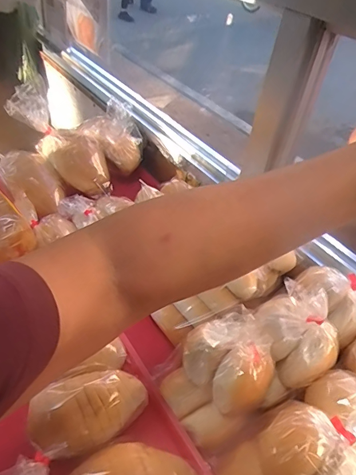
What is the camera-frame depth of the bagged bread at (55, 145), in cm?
82.4
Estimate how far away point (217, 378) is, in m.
0.423
